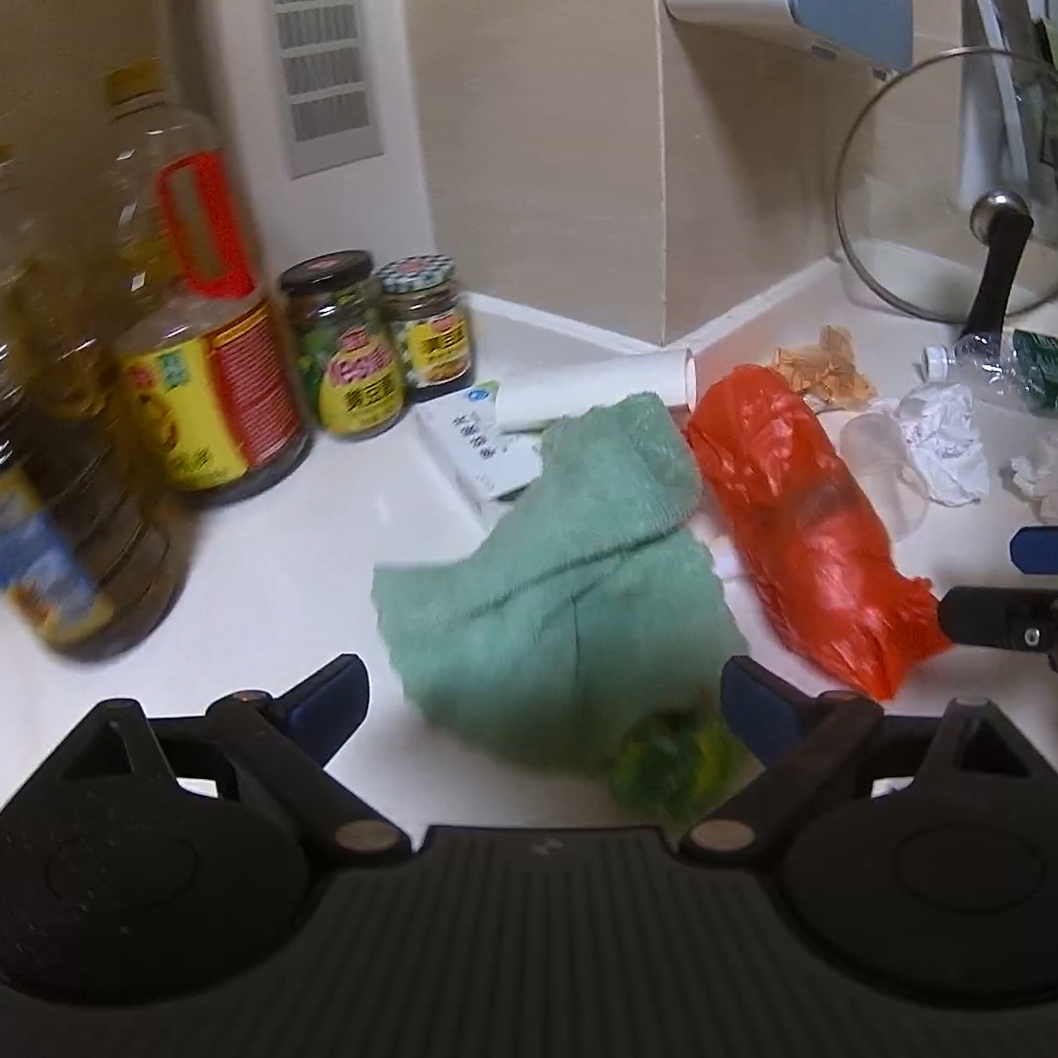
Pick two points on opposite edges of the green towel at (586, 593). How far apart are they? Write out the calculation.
Real size ≈ 14.3 cm
Edges: (398, 672), (702, 546)
Apparent size = sqrt((702 - 398)^2 + (672 - 546)^2) = 329 px
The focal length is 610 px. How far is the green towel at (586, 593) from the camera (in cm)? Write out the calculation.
Distance = focal length * real size / apparent size = 610 * 14.3 / 329 = 26.5 cm
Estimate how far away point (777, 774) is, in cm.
7.1
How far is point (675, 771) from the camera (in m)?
0.186
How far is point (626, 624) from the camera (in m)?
0.241
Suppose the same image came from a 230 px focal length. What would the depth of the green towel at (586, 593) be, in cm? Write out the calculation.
Distance = focal length * real size / apparent size = 230 * 14.3 / 329 = 10.0 cm
